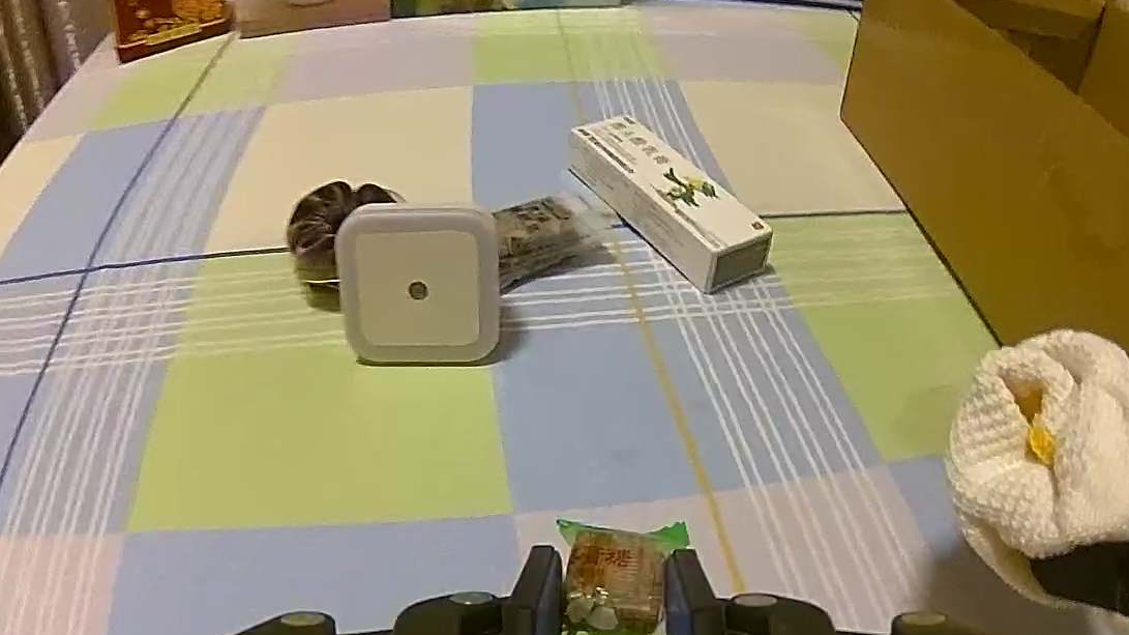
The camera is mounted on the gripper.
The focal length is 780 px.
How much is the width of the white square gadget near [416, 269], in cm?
about 6.4 centimeters
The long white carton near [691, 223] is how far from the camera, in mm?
about 360 millimeters
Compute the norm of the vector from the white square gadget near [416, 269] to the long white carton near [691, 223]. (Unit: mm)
about 135 millimeters
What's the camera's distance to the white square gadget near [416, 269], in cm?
about 29.3 centimeters
